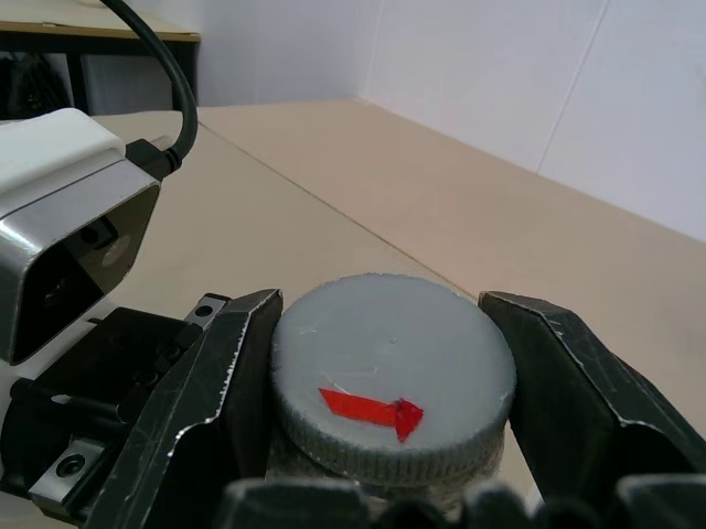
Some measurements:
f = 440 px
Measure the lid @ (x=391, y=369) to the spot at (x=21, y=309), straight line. approximately 8.3 centimeters
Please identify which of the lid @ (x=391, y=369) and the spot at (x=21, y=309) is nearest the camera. the lid @ (x=391, y=369)
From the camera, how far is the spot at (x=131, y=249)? approximately 13.2 centimeters
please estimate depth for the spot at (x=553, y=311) approximately 7.7 centimeters
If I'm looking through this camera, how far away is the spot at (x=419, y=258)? approximately 41.3 centimeters
